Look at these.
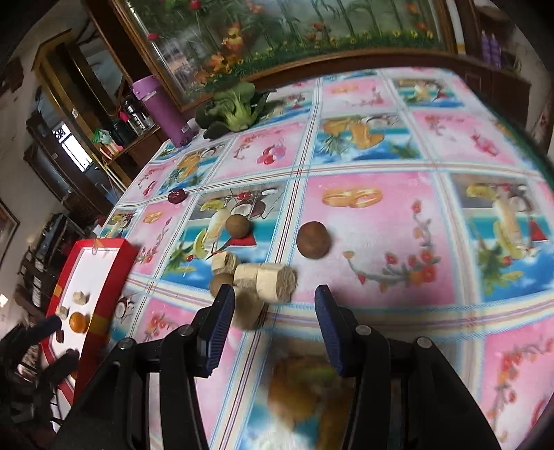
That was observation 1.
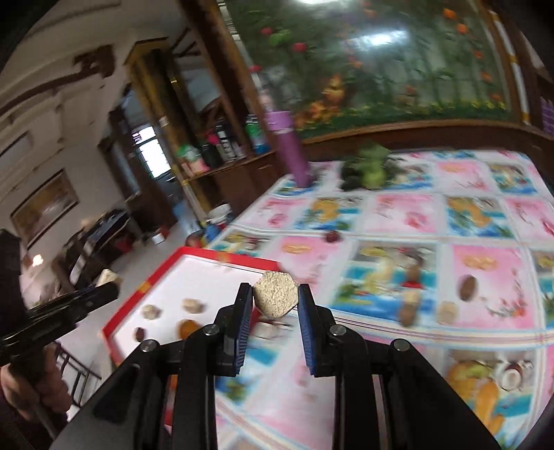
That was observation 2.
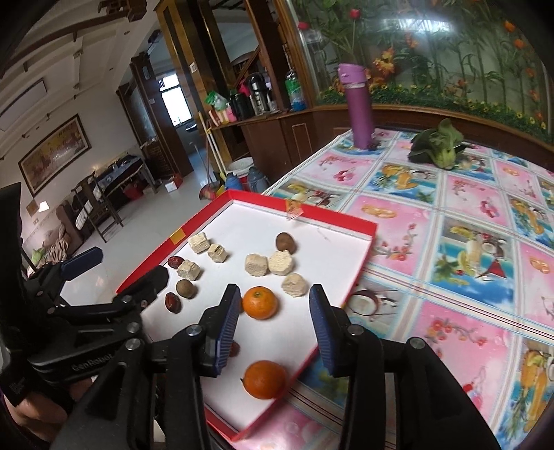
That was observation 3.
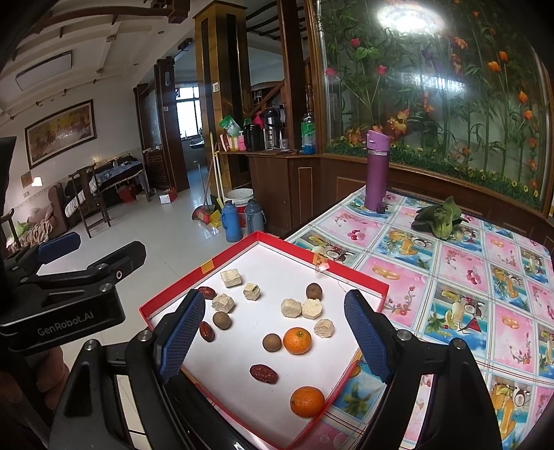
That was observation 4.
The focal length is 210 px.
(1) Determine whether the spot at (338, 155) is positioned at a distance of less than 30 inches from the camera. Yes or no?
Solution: no
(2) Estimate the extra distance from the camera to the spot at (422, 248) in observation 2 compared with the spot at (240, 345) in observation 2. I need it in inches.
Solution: 6.2
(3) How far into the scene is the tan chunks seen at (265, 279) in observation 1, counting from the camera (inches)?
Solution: 5.1
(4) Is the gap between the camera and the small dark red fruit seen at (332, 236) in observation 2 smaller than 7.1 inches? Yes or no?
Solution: no
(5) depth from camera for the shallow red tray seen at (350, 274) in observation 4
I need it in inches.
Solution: 12.2
